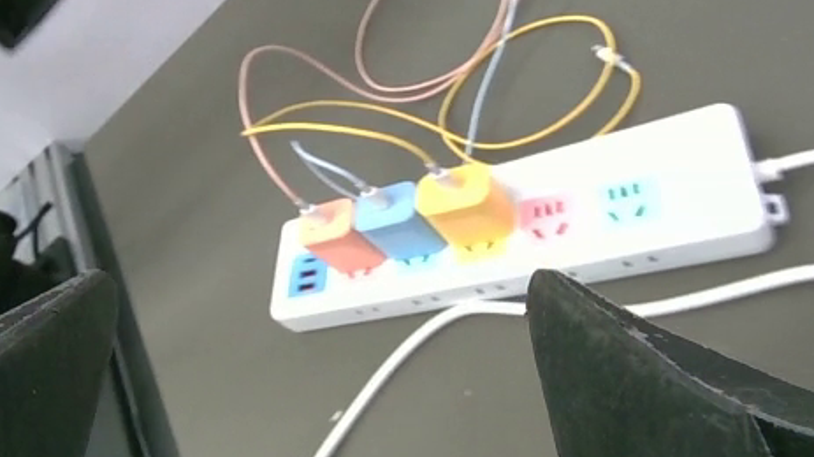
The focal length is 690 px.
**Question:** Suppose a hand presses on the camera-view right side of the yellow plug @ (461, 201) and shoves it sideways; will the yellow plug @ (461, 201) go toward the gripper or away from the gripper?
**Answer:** Toward the gripper

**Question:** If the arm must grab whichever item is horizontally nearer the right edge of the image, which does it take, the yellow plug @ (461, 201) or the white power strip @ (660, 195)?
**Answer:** The white power strip

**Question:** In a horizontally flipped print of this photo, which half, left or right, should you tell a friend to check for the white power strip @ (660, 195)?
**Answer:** Left

